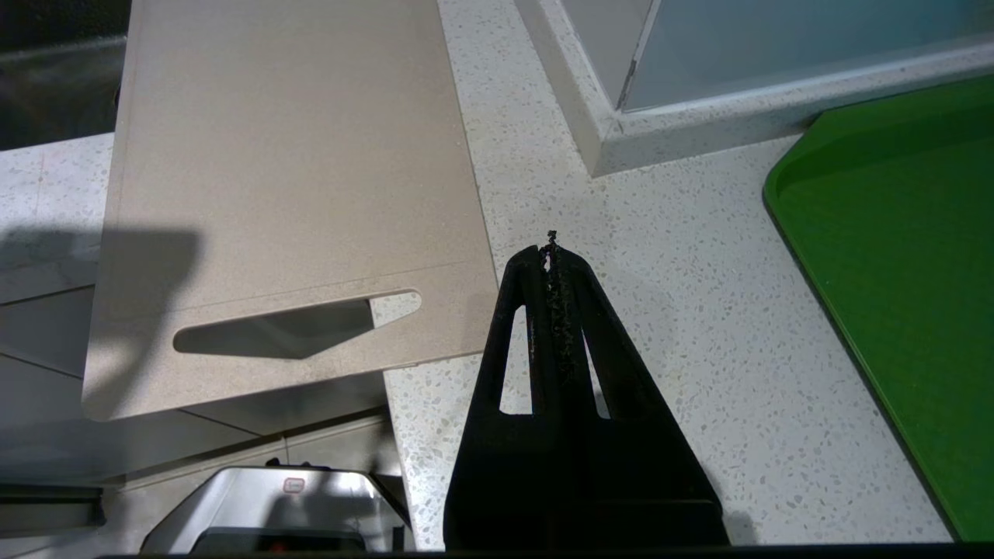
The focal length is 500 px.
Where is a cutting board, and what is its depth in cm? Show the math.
Pixel: (295, 199)
Edge pixels: (106, 210), (481, 210)
Span in pixels = 481 - 106 = 375 px
Actual span ≈ 25.2 cm
Depth = focal length · actual span / span in pixels = 500 · 25.2 / 375 = 33.6 cm
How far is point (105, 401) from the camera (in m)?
0.282
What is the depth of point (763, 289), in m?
0.310
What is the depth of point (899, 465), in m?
0.271
